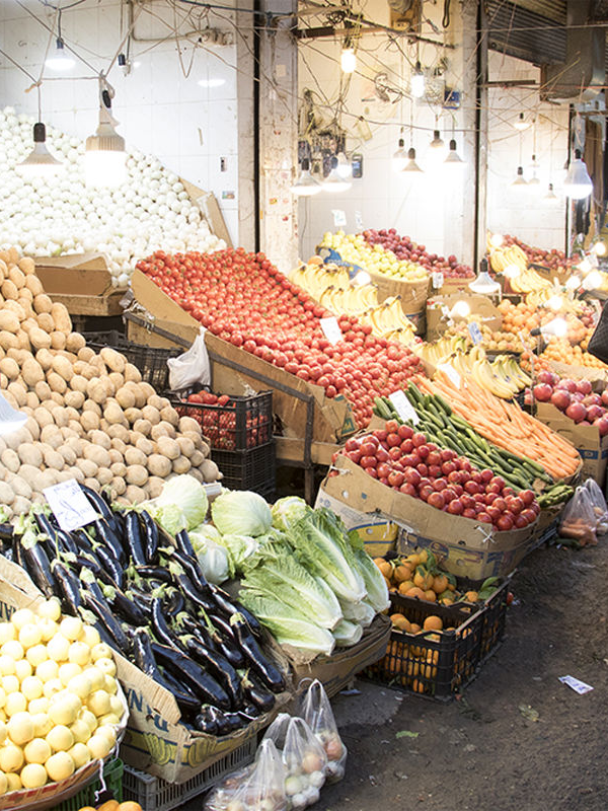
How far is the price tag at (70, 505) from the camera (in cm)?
421.1
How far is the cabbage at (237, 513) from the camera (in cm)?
491.4
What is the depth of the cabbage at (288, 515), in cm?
509.6
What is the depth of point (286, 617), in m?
4.000
